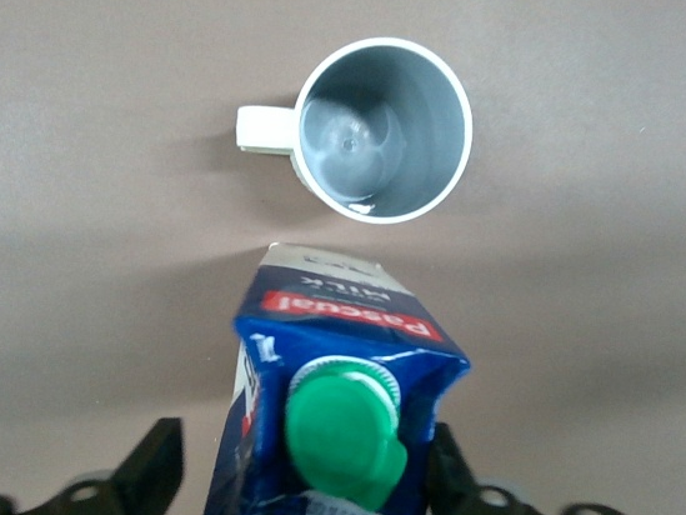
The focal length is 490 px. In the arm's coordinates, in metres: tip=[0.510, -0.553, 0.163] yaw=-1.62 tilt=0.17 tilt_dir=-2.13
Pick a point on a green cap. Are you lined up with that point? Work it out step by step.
Green cap: at (343, 436)
Going straight down, the gripper lands at: (303, 454)
Gap right in the picture ≈ 0.009 m
Gap up in the picture ≈ 0.023 m
Picture right, in the arm's axes = (cos(yaw), sin(yaw)) = (cos(-1.62), sin(-1.62)) = (-0.049, -0.999)
Picture up, in the arm's axes = (-sin(yaw), cos(yaw)) = (0.999, -0.049)
Move = gap right × picture right + gap up × picture up = 0.009 × (-0.049, -0.999) + 0.023 × (0.999, -0.049) = (0.023, -0.010) m
New position = tip + move = (0.510, -0.553) + (0.023, -0.010) = (0.533, -0.563) m
Length of the move = √(0.023² + (-0.010)²) = 0.025 m
Lined up (within 0.02 m)? 0.025 ≥ 0.02, so no
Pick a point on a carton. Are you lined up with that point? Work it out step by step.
Carton: at (343, 329)
Going straight down, the gripper lands at: (303, 454)
Gap right in the picture ≈ 0.013 m
Gap up in the picture ≈ 0.048 m
Picture right, in the arm's axes = (cos(yaw), sin(yaw)) = (cos(-1.62), sin(-1.62)) = (-0.049, -0.999)
Picture up, in the arm's axes = (-sin(yaw), cos(yaw)) = (0.999, -0.049)
Move = gap right × picture right + gap up × picture up = 0.013 × (-0.049, -0.999) + 0.048 × (0.999, -0.049) = (0.047, -0.015) m
New position = tip + move = (0.510, -0.553) + (0.047, -0.015) = (0.557, -0.568) m
Length of the move = √(0.047² + (-0.015)²) = 0.049 m
Lined up (within 0.02 m)? 0.049 ≥ 0.02, so no
